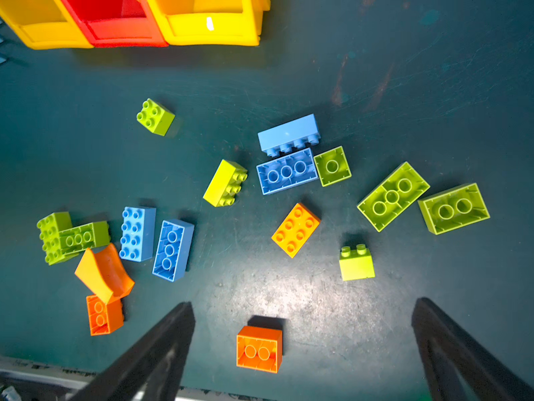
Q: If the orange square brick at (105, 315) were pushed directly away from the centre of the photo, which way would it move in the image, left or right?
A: left
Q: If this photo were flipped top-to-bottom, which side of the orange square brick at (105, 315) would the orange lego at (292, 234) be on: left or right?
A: right
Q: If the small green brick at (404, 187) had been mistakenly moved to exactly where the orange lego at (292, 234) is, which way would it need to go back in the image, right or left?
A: right
